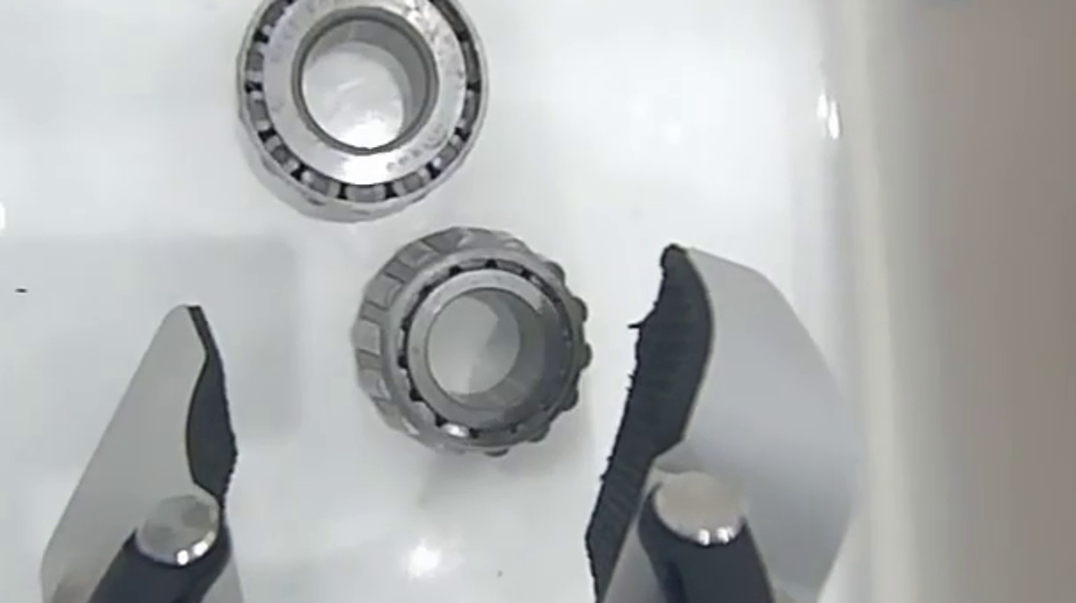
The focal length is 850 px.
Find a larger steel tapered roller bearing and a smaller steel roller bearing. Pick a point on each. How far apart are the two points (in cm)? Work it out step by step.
Larger steel tapered roller bearing: at (359, 82), depth ~ 13.7 cm
Smaller steel roller bearing: at (469, 341), depth ~ 14.5 cm
Offset across the image ~ 4.6 cm
Depth offset = 14.5 - 13.7 = 0.8 cm
Distance = sqrt(offset across the image**2 + depth offset**2) = sqrt(4.6**2 + 0.8**2) = 4.7 cm
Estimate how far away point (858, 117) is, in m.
0.153
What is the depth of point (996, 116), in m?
0.128
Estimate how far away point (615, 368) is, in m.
0.152
